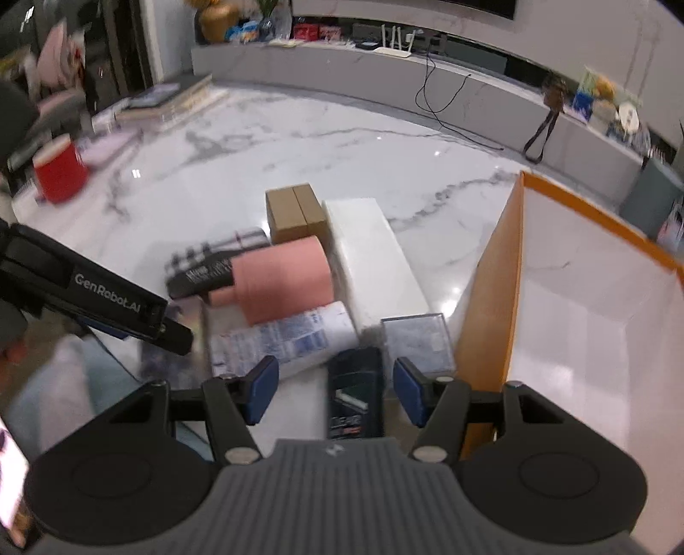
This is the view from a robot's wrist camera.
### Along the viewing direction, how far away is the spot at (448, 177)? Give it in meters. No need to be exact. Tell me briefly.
Somewhere near 0.42 m.

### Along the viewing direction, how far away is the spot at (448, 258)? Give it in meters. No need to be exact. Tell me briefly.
Somewhere near 0.32 m.

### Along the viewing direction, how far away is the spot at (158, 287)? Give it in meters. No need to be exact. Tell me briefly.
Somewhere near 0.28 m.

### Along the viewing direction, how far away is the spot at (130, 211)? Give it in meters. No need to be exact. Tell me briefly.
Somewhere near 0.36 m.

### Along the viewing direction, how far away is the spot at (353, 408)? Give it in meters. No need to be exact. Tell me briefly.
Somewhere near 0.19 m.

